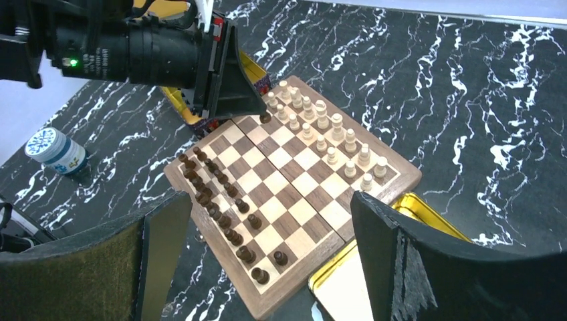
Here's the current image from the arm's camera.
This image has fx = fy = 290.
the small white-and-blue jar physical width = 6.4 centimetres.
the small white-and-blue jar depth estimate = 51.8 centimetres.
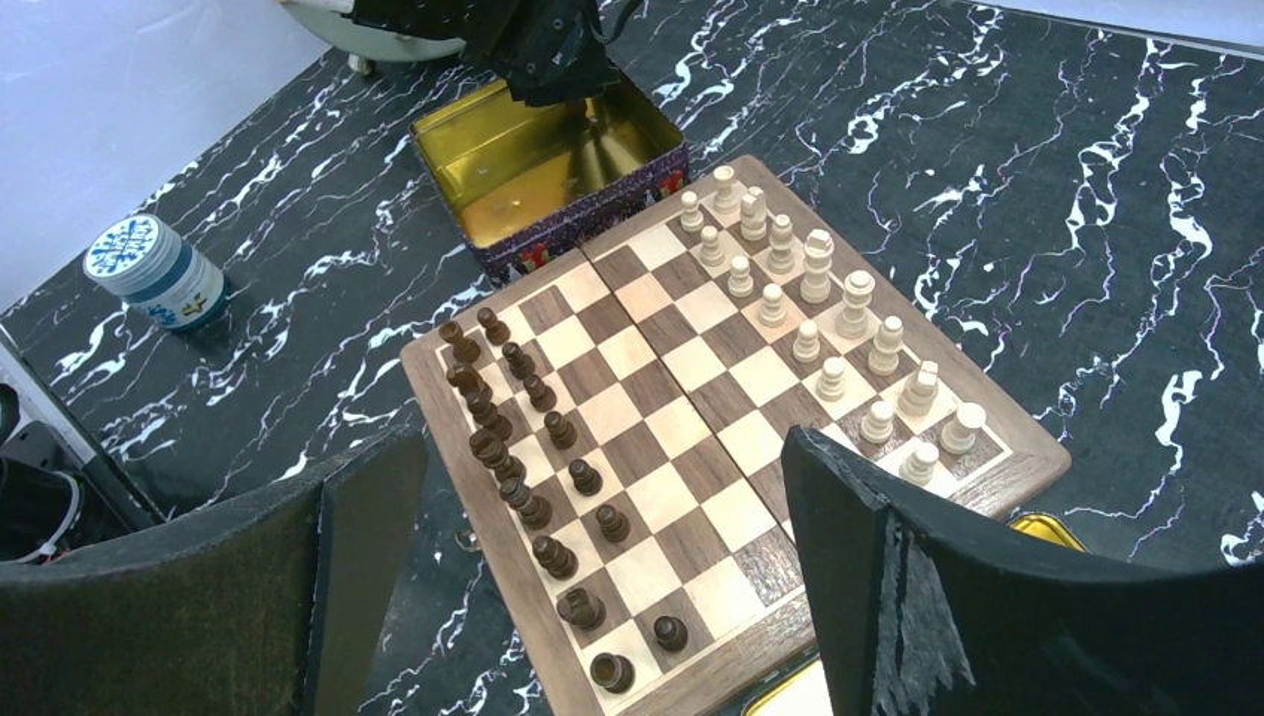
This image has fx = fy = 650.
the small round tin physical width = 6.5 centimetres.
the small round tin depth estimate = 48.1 centimetres.
